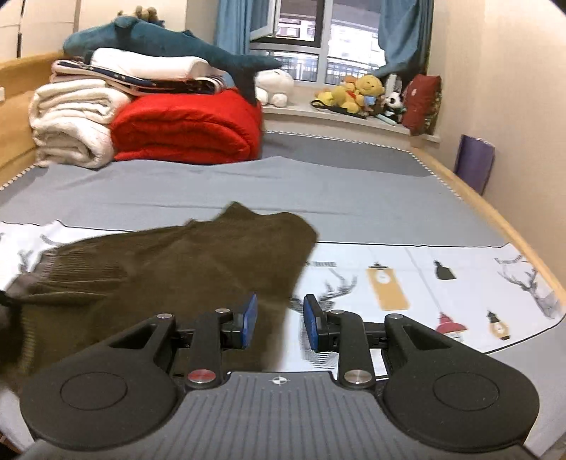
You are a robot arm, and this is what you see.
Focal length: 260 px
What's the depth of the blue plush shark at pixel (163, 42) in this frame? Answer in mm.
803 millimetres
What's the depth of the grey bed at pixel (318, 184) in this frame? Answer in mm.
818 millimetres
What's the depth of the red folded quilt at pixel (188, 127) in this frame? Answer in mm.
798 millimetres
